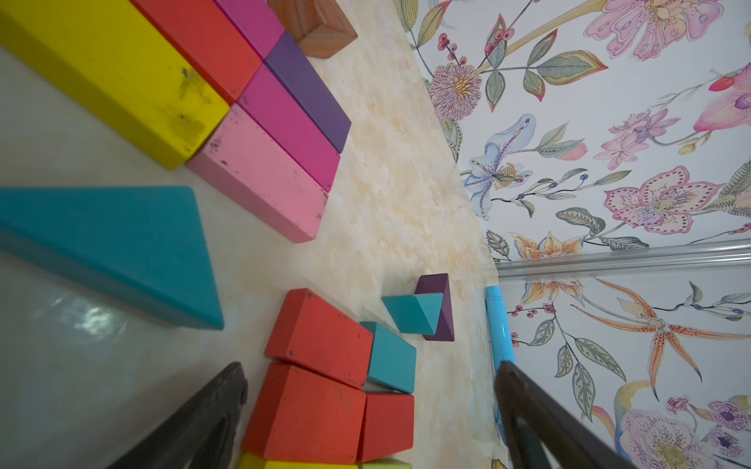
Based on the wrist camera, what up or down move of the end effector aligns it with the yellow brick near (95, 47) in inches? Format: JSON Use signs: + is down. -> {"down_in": -3.8}
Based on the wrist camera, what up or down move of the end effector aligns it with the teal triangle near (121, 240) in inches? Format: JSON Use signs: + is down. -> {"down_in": -2.3}
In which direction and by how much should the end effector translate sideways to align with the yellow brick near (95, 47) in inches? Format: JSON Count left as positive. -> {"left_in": 3.0}
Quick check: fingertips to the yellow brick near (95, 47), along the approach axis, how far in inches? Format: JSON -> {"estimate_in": 1.0}
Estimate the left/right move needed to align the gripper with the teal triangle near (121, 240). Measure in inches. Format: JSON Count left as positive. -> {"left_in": 2.3}
